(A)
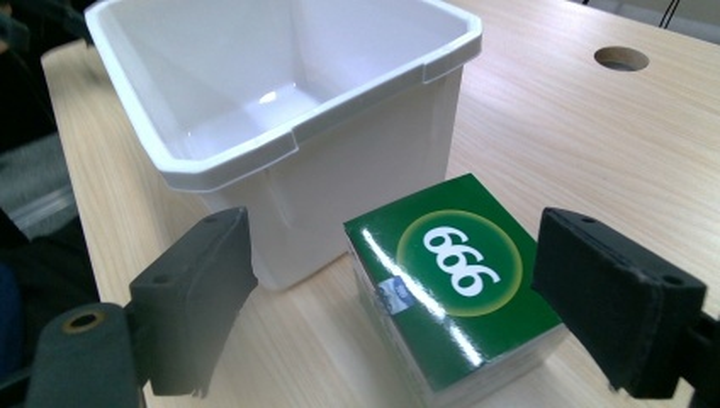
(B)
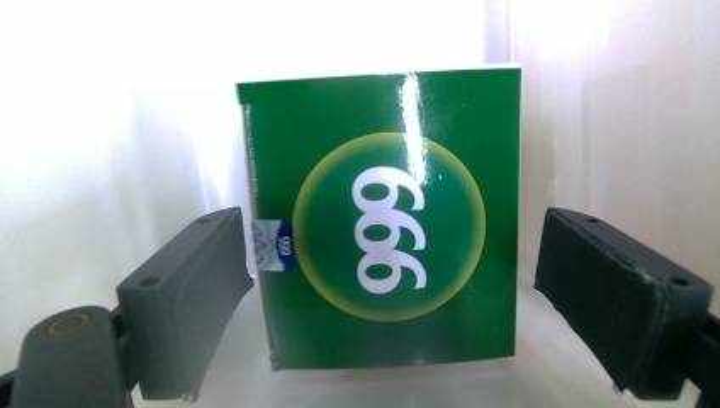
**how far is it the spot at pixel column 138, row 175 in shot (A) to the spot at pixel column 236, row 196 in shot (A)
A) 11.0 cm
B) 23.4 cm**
B

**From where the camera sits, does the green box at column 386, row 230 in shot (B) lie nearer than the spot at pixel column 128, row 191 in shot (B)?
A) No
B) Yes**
B

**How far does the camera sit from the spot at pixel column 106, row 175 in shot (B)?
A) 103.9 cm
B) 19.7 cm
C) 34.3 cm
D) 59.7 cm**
B

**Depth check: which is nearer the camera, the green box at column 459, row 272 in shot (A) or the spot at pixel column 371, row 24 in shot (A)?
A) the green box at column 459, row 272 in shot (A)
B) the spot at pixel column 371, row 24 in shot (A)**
A

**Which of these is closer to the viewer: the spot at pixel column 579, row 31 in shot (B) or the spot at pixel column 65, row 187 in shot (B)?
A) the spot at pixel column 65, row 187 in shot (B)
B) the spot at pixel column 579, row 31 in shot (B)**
B

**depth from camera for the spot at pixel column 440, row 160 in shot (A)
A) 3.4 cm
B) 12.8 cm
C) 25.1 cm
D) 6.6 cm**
C

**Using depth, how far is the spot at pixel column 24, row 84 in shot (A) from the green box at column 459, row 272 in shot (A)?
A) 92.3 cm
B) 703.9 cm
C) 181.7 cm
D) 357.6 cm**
C

